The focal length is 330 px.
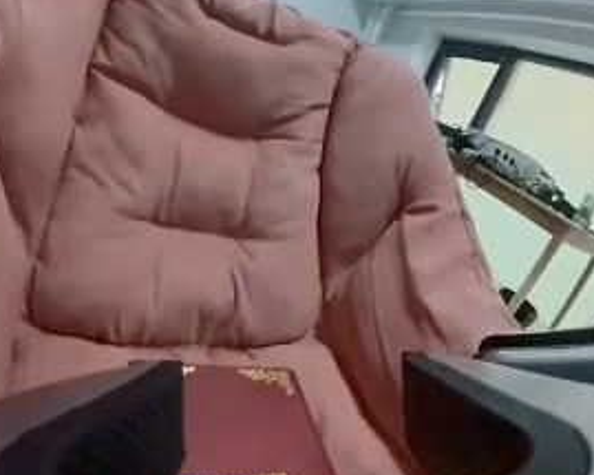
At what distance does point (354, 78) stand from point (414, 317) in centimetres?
37.4

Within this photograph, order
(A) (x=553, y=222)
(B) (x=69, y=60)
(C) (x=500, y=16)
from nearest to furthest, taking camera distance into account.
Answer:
(B) (x=69, y=60), (A) (x=553, y=222), (C) (x=500, y=16)

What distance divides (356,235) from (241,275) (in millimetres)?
162

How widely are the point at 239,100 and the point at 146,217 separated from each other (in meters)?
0.191

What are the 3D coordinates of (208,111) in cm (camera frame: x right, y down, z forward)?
(-11.5, -16.1, 39.9)

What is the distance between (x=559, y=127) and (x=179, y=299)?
8.523 feet

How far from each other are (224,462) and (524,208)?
1389mm

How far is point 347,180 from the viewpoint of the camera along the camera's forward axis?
46.0 centimetres

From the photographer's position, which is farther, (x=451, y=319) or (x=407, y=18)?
(x=407, y=18)

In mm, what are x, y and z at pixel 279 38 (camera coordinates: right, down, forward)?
(-24, -272, 405)

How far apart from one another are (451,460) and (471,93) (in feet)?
10.643

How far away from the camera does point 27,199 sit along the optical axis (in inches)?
10.18

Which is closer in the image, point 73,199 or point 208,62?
point 73,199

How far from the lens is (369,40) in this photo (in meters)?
3.236

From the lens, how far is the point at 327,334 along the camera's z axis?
17.14 inches

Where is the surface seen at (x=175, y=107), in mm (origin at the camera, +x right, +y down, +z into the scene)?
(-153, -161, 379)

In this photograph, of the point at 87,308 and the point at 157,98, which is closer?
the point at 87,308

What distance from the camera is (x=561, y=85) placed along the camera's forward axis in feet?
6.101

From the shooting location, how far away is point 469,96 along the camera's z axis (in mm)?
2622

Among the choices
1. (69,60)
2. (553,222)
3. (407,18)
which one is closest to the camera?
(69,60)

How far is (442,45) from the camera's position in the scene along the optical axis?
2.846 metres

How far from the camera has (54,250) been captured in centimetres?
28.6

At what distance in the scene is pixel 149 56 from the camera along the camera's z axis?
33.4 centimetres
